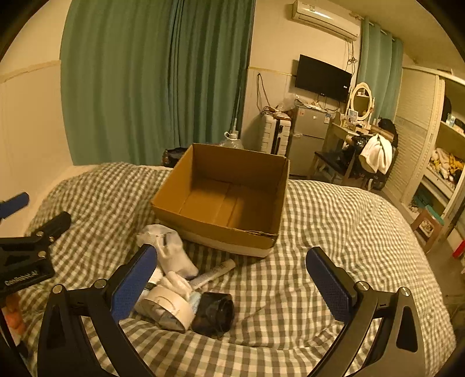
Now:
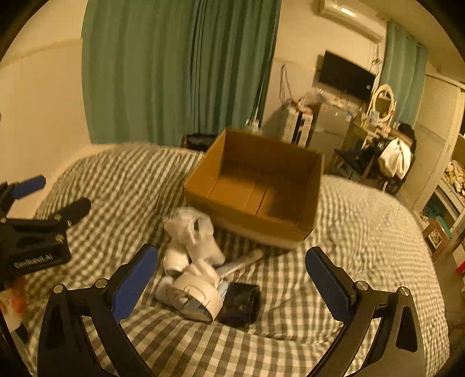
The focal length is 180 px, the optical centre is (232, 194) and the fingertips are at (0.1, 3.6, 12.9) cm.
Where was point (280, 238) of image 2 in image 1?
[249, 247]
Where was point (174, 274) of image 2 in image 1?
[149, 286]
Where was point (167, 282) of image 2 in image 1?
[143, 294]
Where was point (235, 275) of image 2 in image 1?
[209, 286]
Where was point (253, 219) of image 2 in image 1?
[221, 231]
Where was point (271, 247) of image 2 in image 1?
[243, 256]
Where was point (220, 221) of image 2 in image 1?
[190, 234]
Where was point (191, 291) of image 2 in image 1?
[161, 302]
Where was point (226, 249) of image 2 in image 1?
[199, 261]
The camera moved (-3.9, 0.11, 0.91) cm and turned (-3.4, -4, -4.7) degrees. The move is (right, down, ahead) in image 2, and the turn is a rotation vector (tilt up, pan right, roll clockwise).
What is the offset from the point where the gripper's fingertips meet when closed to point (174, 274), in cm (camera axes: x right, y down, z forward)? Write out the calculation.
Match in image 1: (149, 286)
Lens distortion: too large to triangulate
Estimated depth ≈ 26.5 cm
Right of the camera ≈ -9.5 cm
Down from the camera ≈ 13.2 cm
From the fingertips = (right, down, depth) - fingertips = (-9.5, 13.2, 26.5) - (0.1, 3.6, 12.9) = (-9.6, 9.6, 13.6) cm
Is that point where the fingertips would close? no
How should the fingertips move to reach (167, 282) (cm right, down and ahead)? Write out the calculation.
Match in image 1: (143, 294)
Lens distortion: too large to triangulate
Estimated depth ≈ 26.0 cm
Right of the camera ≈ -10.9 cm
Down from the camera ≈ 14.6 cm
From the fingertips = (right, down, depth) - fingertips = (-10.9, 14.6, 26.0) - (0.1, 3.6, 12.9) = (-11.0, 11.0, 13.1) cm
Is that point where the fingertips would close? no
